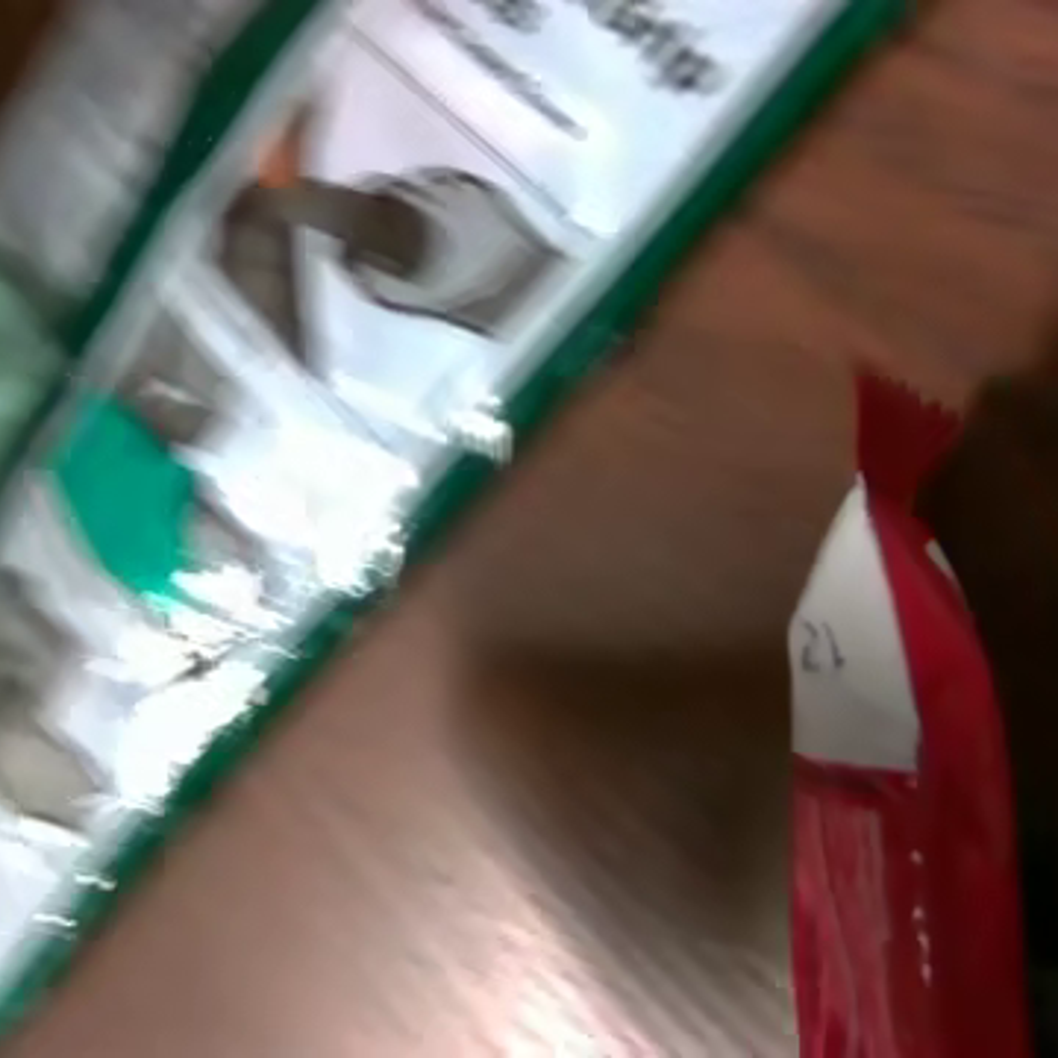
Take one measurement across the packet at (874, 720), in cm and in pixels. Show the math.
Real size ≈ 1.6 cm
Edges: (795, 726), (998, 713)
Apparent size = √((998 - 795)² + (726 - 713)²) = 203 px
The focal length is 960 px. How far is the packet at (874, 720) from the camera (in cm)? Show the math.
Depth = focal length × real size / apparent size = 960 × 1.6 / 203 = 7.6 cm
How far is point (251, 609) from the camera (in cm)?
13.8
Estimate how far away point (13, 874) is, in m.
0.163
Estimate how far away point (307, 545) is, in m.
0.134
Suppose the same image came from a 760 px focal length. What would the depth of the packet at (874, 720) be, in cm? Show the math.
Depth = focal length × real size / apparent size = 760 × 1.6 / 203 = 6.0 cm
